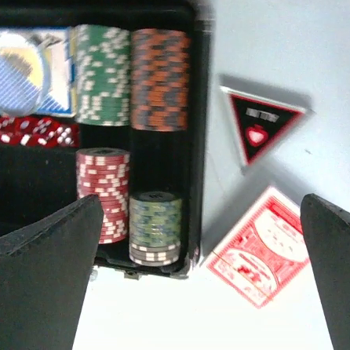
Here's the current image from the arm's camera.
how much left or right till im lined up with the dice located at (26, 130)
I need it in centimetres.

Roughly 14.3 cm left for the dice located at (26, 130).

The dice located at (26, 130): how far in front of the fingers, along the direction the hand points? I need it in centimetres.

That'd be 11.5 cm.

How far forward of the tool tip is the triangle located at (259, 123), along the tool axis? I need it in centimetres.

Around 10.1 cm to go.

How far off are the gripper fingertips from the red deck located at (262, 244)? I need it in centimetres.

Looks like 12.5 cm.

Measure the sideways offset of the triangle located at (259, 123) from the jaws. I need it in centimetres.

It comes to 4.4 cm right.

